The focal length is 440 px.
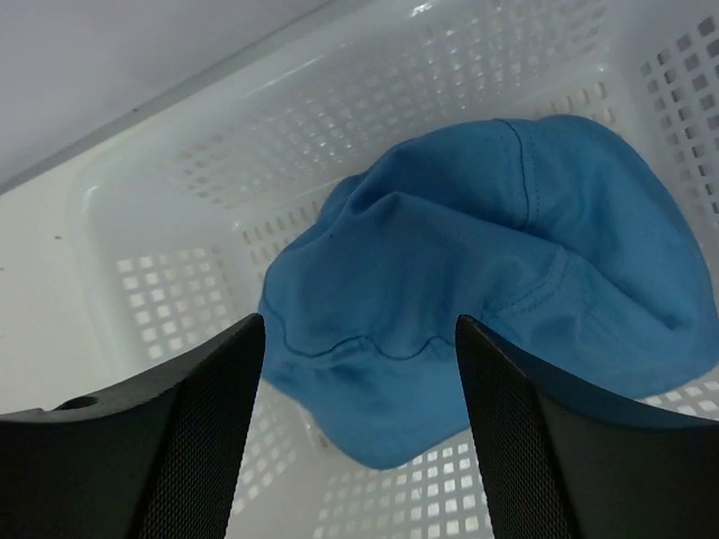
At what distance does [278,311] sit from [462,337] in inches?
4.12

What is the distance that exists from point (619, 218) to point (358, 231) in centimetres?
12.5

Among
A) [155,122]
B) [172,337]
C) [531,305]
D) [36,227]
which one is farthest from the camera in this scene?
[36,227]

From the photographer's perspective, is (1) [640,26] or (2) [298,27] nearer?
(1) [640,26]

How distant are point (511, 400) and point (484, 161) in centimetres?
14.3

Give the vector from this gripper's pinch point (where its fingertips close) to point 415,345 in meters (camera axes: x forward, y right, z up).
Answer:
(0.064, 0.026, -0.019)

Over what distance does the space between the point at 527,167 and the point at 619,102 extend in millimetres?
116

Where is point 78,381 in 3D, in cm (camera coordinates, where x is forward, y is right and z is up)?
(38.3, -25.1, -9.7)

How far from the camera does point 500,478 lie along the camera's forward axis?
0.337 ft

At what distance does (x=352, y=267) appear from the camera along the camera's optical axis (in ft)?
0.69

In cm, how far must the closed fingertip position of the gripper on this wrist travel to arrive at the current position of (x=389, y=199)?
7.9

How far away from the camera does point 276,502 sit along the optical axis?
0.28 meters

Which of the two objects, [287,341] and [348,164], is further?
[348,164]

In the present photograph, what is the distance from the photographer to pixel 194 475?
0.09 meters

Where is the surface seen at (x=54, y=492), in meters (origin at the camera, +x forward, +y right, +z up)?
(0.055, -0.039, -0.028)

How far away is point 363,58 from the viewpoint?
216mm

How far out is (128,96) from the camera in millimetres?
318

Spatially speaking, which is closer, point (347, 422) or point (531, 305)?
point (531, 305)

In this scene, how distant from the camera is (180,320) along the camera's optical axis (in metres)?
0.28

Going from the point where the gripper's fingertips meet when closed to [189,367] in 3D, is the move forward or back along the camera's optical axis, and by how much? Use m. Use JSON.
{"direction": "back", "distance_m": 0.054}

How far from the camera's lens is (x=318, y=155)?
275 millimetres

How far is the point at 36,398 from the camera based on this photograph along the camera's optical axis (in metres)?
0.39

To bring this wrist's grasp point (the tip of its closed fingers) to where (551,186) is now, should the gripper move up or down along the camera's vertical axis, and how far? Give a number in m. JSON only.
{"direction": "up", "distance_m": 0.056}

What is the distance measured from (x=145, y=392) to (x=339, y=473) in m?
0.25

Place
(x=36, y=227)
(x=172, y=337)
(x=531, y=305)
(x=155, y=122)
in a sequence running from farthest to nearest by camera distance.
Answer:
(x=36, y=227) > (x=172, y=337) > (x=155, y=122) > (x=531, y=305)

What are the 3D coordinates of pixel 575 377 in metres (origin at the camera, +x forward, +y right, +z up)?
(0.094, 0.045, -0.023)

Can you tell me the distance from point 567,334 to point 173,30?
0.28 meters
